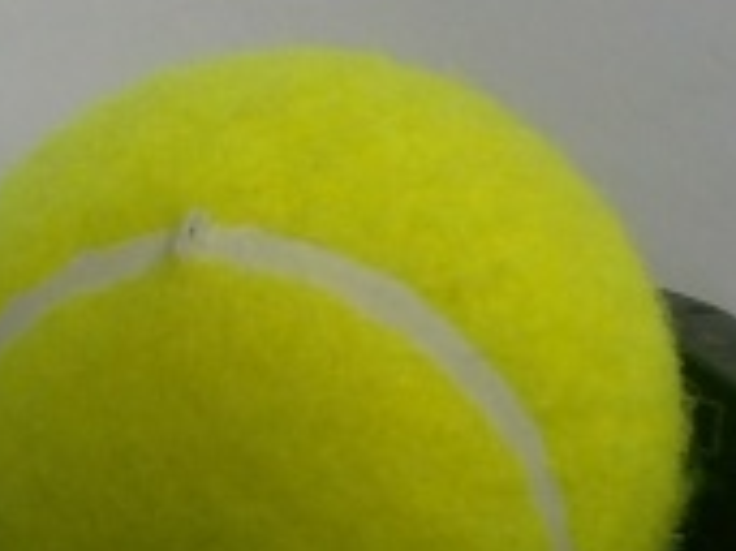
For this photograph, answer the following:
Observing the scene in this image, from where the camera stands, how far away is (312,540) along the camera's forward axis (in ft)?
0.205

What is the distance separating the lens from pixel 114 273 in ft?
0.210

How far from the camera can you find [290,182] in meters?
0.067

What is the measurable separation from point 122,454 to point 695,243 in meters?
0.110

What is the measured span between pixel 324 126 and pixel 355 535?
0.030 meters

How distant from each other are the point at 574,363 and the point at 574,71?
0.299ft

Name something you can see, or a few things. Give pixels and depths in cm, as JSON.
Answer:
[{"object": "tennis ball", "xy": [294, 441], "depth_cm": 6.2}]

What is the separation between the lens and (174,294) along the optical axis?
0.063 metres

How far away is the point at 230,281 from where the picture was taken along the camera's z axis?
6.3 centimetres

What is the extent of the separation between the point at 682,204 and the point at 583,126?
0.061 feet

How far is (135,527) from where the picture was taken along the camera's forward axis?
0.207 ft

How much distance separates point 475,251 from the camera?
2.70 inches

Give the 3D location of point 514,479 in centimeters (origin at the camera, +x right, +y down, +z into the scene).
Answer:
(1.0, 1.4, 6.6)

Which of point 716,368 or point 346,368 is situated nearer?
point 346,368

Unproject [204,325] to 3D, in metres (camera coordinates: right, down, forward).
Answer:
(-0.011, 0.003, 0.062)

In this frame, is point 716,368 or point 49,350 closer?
point 49,350

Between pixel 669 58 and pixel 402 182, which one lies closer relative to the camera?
pixel 402 182

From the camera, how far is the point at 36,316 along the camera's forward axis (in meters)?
0.065
